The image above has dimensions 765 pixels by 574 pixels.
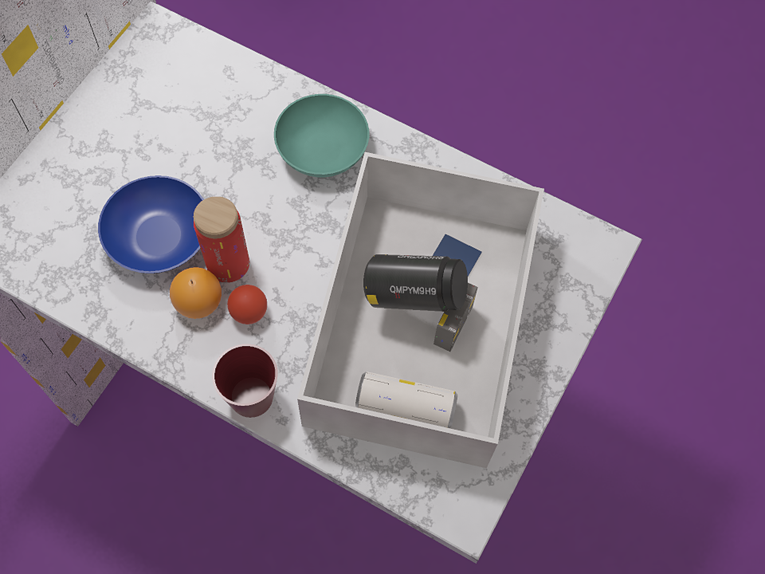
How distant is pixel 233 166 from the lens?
1562 millimetres

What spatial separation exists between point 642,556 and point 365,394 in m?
1.091

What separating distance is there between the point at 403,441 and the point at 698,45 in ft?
6.061

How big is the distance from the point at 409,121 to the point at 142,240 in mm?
1254

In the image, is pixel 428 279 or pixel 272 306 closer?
pixel 428 279

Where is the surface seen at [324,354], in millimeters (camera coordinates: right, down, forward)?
(-82, 95, 1424)

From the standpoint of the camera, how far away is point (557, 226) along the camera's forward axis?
1531mm

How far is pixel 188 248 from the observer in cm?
148.8

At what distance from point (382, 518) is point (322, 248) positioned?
888 millimetres

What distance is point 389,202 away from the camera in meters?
1.538

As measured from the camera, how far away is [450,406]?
1.348 meters

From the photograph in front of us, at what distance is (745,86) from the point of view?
2.693 metres

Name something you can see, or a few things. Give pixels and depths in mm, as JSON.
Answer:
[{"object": "bowl", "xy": [151, 224], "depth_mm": 1511}]

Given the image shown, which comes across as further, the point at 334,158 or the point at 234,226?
the point at 334,158

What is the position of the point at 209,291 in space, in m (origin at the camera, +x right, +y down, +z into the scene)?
(-0.242, 0.006, 1.407)

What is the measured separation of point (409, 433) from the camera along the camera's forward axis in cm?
130.6

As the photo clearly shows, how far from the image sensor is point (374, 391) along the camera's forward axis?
1355 millimetres

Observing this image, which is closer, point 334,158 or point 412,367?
point 412,367
